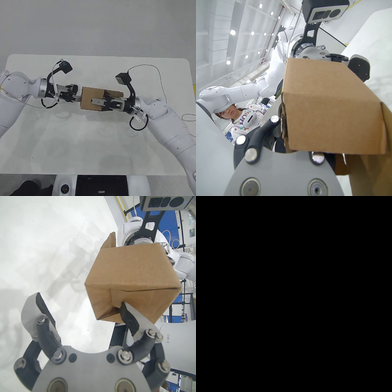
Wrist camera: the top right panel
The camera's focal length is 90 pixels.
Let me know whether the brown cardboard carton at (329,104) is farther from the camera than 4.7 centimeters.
yes

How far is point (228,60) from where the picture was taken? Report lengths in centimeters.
Approximately 423.4 centimeters.

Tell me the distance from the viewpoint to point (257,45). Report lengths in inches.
208.2 inches from the camera.

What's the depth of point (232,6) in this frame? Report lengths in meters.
Close to 2.913 meters.

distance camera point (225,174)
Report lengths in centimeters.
30.2 centimeters or so.

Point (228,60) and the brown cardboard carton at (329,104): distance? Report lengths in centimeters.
About 577.9 centimeters apart.

